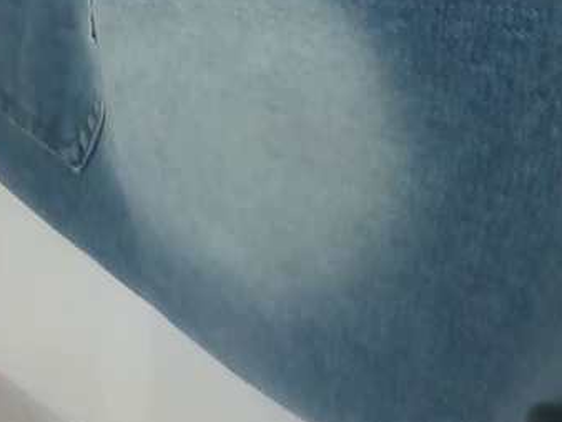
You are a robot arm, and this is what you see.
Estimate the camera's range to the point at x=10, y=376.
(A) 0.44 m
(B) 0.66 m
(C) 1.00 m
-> A
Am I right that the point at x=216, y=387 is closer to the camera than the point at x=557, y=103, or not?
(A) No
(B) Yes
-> A
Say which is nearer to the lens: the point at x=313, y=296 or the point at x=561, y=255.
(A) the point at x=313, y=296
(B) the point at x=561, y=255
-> B
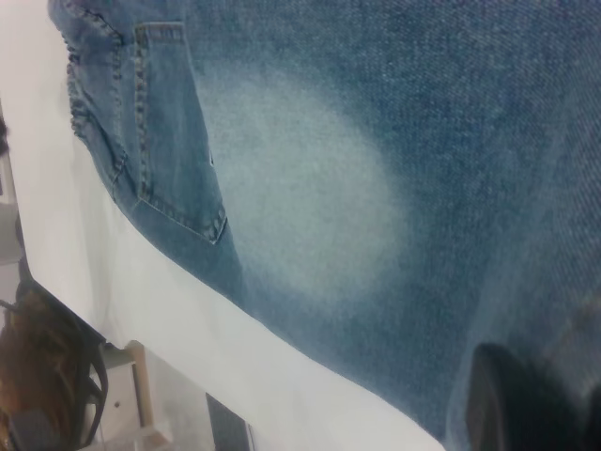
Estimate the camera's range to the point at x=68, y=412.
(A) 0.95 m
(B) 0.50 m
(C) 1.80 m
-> C
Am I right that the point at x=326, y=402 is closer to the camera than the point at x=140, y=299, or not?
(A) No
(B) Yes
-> B
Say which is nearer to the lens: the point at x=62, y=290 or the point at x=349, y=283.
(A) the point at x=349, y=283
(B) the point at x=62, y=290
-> A
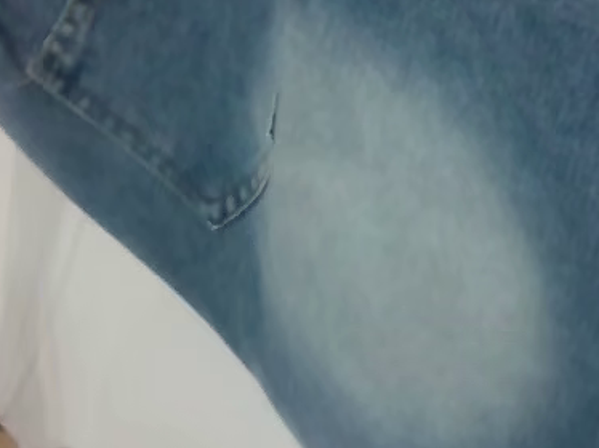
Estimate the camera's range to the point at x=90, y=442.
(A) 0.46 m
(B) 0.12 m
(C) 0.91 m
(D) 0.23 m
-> A
